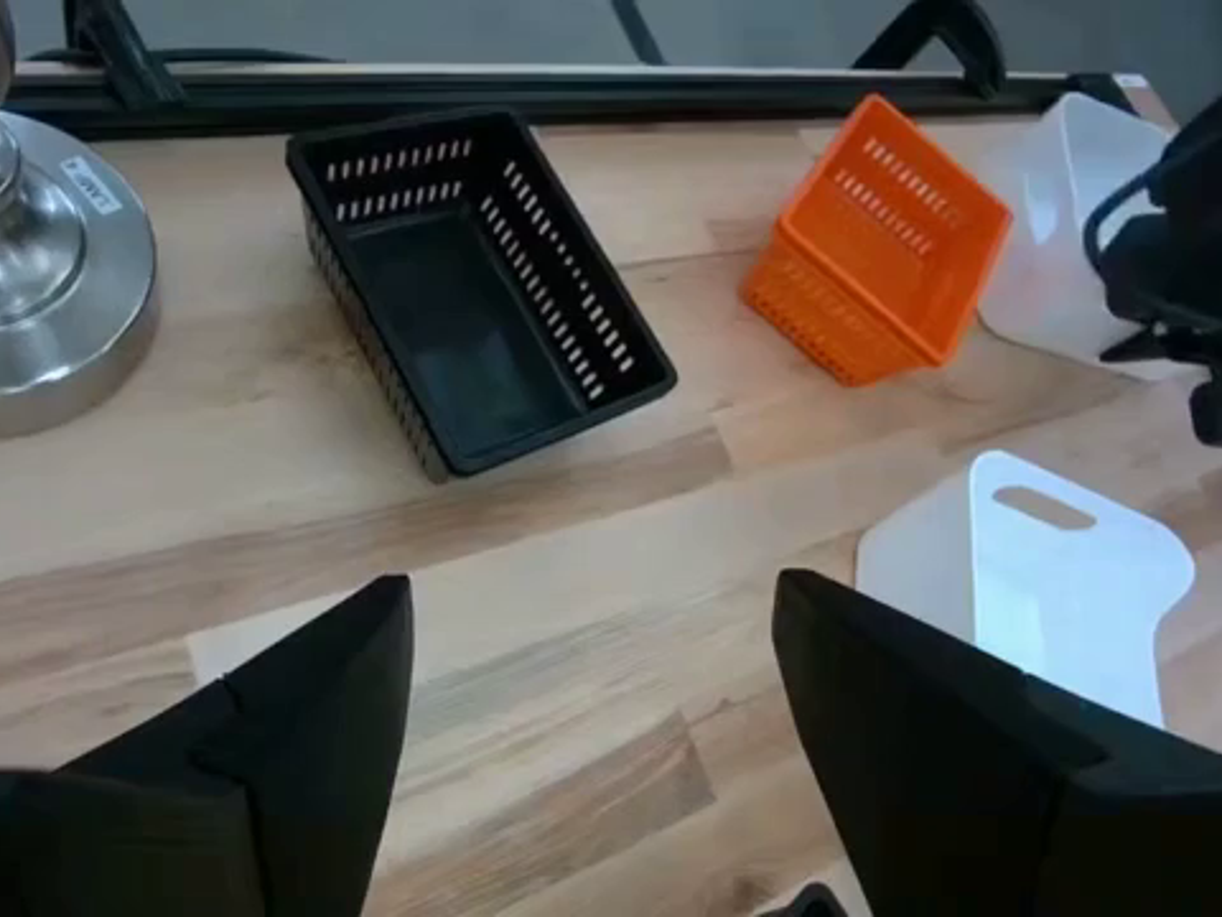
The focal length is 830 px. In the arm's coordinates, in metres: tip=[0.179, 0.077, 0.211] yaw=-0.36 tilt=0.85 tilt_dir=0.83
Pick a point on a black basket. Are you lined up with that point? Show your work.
Black basket: at (505, 340)
Going straight down, the gripper lands at: (309, 755)
Error right in the image ≈ 0.072 m
Error up in the image ≈ 0.192 m
Image right, in the arm's axes = (cos(yaw), sin(yaw)) = (cos(-0.36), sin(-0.36)) = (0.936, -0.352)
Image up, in the arm's axes = (-sin(yaw), cos(yaw)) = (0.352, 0.936)
Move = error right × image right + error up × image up = 0.072 × (0.936, -0.352) + 0.192 × (0.352, 0.936) = (0.135, 0.154) m
New position = tip + move = (0.179, 0.077) + (0.135, 0.154) = (0.314, 0.231) m
Distance to move = √(0.135² + 0.154²) = 0.205 m
Lined up (within 0.02 m)? 0.205 ≥ 0.02, so no
